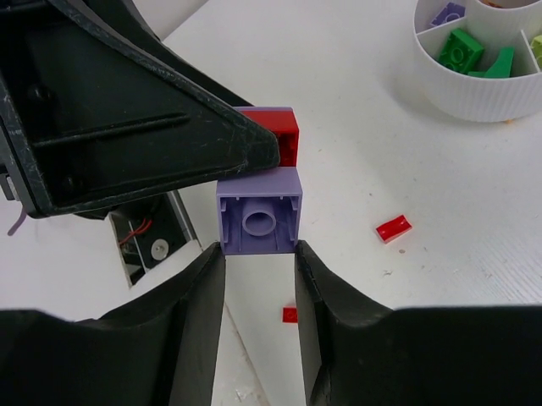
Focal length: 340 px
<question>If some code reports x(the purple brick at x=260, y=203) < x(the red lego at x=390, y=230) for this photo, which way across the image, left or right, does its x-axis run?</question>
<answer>right</answer>
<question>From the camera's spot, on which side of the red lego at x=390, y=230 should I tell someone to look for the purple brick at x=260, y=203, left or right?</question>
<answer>left</answer>
